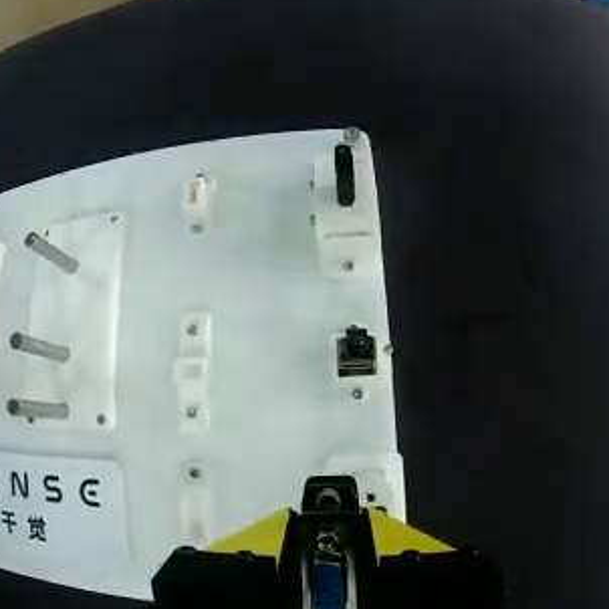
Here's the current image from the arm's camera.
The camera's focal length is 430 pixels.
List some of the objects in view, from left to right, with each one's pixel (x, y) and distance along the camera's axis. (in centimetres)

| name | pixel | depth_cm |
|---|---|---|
| metal peg | [19, 341] | 14.8 |
| metal peg | [23, 408] | 14.8 |

